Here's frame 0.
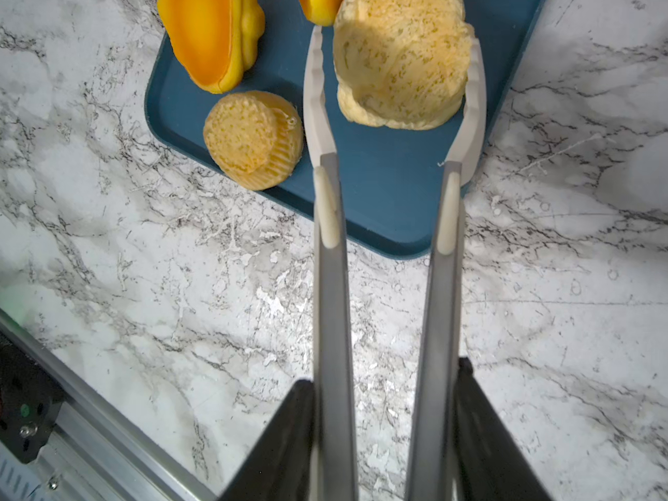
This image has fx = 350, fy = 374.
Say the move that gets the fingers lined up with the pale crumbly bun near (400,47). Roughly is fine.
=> Right 8 millimeters, up 75 millimeters
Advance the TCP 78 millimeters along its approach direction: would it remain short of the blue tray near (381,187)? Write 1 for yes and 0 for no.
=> 1
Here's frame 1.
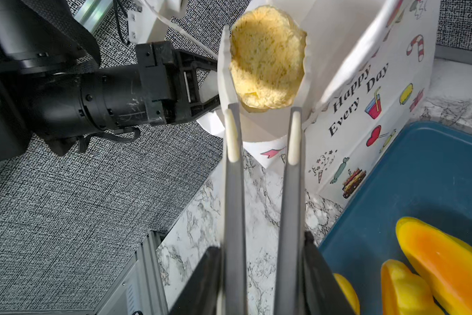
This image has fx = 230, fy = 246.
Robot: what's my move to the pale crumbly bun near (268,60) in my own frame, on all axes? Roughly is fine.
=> Right 5 millimeters, up 59 millimeters, forward 95 millimeters
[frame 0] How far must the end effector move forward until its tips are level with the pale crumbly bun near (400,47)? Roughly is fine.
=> 130 millimeters
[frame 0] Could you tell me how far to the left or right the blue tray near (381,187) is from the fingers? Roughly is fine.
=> Left 2 millimeters
